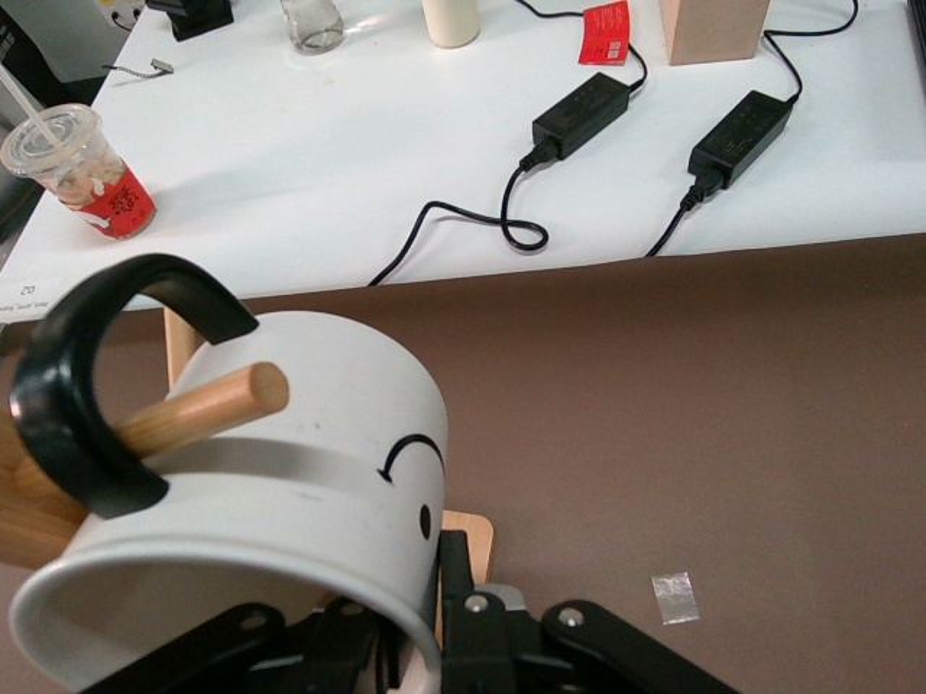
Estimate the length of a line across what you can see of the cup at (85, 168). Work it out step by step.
True span ≈ 8.2 cm
Edges: (62, 203), (105, 139)
Span in pixels = √((105 − 62)² + (203 − 139)²) = 77 px
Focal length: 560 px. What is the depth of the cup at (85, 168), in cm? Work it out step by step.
Distance from the camera = focal length × true span / span in pixels = 560 × 8.2 / 77 = 59.6 cm
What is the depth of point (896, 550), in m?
0.361
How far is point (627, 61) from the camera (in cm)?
65.6
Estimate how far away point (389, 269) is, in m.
0.546
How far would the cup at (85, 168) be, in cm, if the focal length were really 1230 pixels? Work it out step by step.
Distance from the camera = focal length × true span / span in pixels = 1230 × 8.2 / 77 = 131.0 cm
